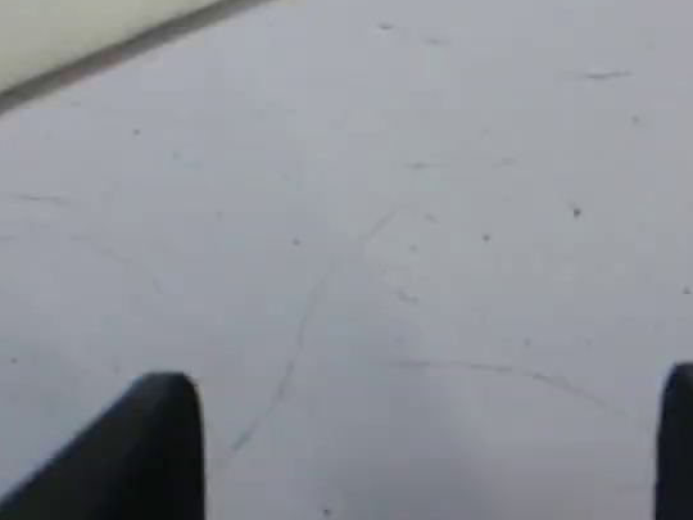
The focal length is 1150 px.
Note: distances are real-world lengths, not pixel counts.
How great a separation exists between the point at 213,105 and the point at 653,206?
6.9 centimetres

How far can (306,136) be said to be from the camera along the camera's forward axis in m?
0.174

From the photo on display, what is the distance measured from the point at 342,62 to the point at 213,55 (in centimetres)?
1.9

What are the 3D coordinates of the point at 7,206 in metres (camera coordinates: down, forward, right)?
(-0.008, 0.174, -0.050)

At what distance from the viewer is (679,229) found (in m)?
0.177

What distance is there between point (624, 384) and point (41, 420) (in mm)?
88

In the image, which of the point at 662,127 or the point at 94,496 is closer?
the point at 94,496

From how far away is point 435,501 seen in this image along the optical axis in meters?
0.181

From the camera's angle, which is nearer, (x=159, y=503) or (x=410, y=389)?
(x=159, y=503)

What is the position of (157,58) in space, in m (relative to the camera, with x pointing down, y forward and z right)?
(-0.030, 0.172, -0.028)

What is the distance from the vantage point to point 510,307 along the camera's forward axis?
17.8cm

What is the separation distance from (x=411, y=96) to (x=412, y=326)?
0.035m

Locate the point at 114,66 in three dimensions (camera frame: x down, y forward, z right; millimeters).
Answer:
(-29, 172, -34)

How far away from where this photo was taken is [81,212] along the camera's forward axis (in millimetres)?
175

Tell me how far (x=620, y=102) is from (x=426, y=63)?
31 millimetres

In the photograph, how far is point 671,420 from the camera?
4.49 inches

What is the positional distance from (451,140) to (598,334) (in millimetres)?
38

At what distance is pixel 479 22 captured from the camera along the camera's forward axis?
0.567 ft

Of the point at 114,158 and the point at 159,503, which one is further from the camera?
the point at 114,158

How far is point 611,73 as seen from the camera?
0.174 metres

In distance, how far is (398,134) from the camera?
17.4cm
